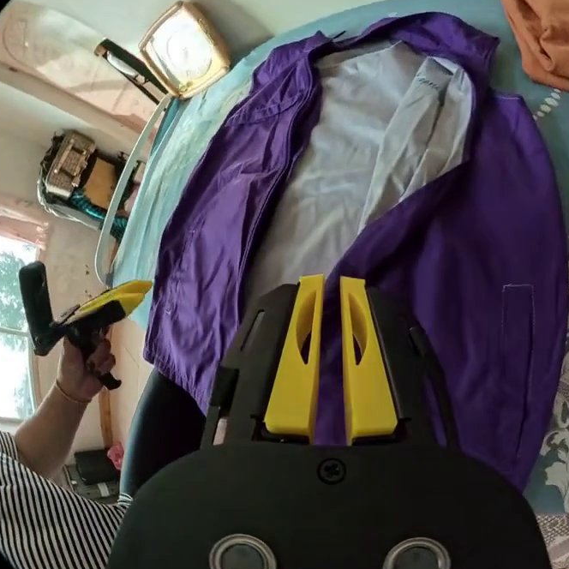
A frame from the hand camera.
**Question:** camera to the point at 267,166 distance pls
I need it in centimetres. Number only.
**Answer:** 44.7

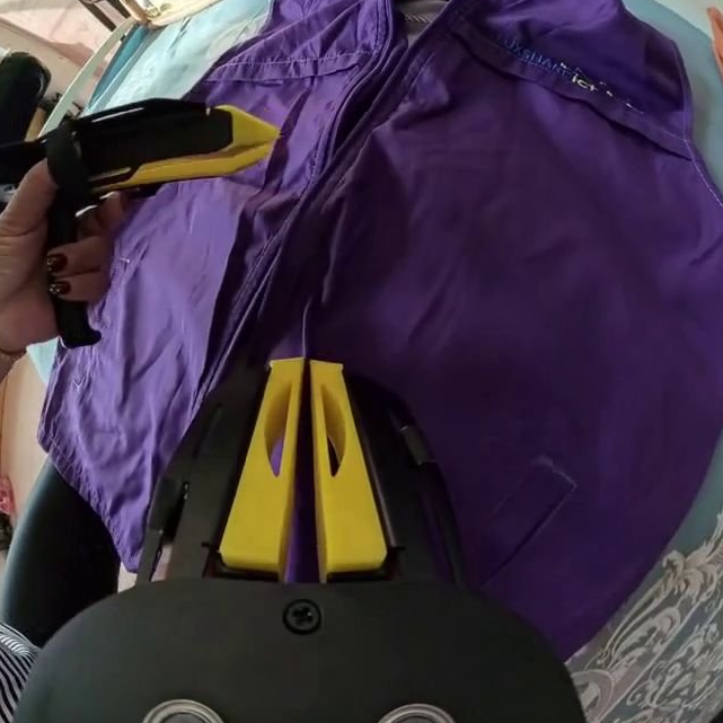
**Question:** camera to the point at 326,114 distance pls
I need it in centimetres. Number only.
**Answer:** 23.3

